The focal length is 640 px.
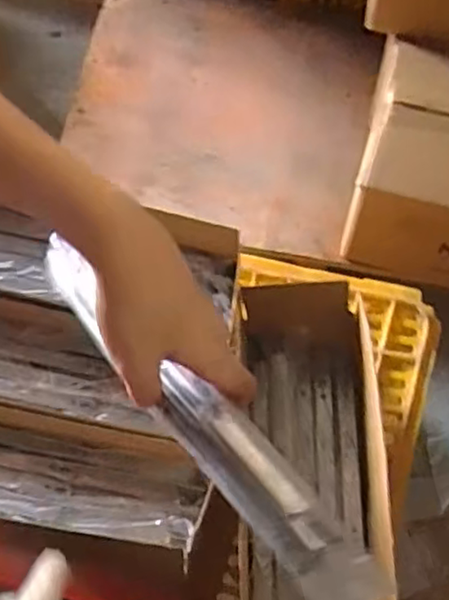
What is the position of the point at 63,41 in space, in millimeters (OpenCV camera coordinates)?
(-304, -468, 1357)

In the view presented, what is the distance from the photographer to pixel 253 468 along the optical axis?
36.2 cm

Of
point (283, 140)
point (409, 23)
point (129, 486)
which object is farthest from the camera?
point (283, 140)

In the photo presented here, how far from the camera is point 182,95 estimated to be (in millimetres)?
1113

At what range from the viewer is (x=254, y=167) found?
1.04m

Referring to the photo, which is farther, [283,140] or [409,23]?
[283,140]

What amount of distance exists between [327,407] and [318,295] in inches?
4.50

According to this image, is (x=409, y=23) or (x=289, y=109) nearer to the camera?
(x=409, y=23)

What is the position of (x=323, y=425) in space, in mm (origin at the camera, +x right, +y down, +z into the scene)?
(91, 118, 575)

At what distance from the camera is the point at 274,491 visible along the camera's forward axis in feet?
1.14

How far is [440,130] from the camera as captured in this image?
2.688 ft

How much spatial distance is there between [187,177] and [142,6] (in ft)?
1.08

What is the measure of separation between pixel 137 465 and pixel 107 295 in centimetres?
21.6

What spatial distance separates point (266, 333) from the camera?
58.6 cm

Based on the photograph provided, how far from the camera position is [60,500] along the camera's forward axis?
0.49 meters

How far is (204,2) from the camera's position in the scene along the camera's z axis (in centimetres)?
117.0

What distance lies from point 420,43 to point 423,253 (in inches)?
10.12

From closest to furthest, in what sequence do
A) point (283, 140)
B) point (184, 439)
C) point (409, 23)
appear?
point (184, 439) → point (409, 23) → point (283, 140)

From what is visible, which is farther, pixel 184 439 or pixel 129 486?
pixel 129 486

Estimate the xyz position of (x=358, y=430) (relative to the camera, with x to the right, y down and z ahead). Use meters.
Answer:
(0.123, 0.122, 0.572)

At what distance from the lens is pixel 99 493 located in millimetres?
510

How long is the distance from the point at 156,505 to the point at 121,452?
0.171 ft

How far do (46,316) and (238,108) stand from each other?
61.3 centimetres
